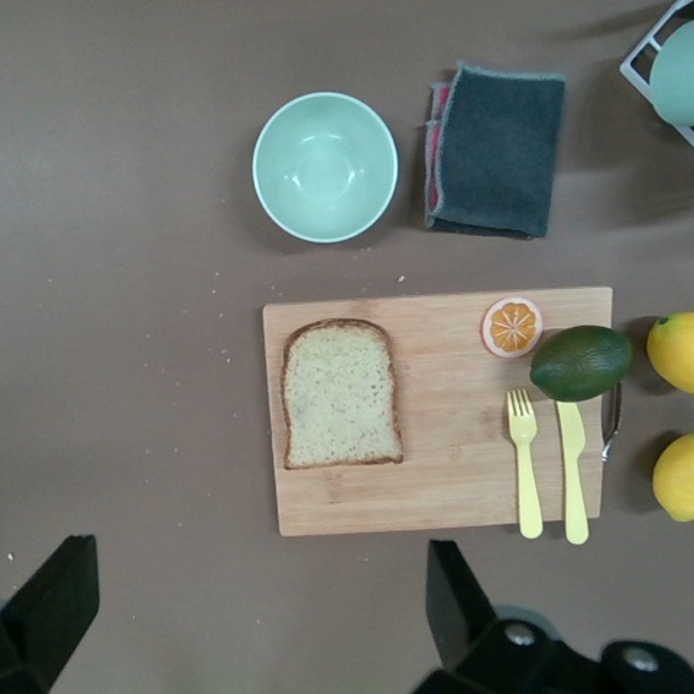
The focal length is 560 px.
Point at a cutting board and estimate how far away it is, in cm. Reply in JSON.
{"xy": [453, 480], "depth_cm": 56.0}
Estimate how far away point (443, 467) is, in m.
0.557
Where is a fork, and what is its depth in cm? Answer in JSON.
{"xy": [524, 427], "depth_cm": 53.6}
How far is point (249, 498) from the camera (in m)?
0.581
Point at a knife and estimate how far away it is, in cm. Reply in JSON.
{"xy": [568, 415], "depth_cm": 54.1}
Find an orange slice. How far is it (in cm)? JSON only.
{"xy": [511, 326], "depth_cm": 52.3}
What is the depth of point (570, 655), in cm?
10.5
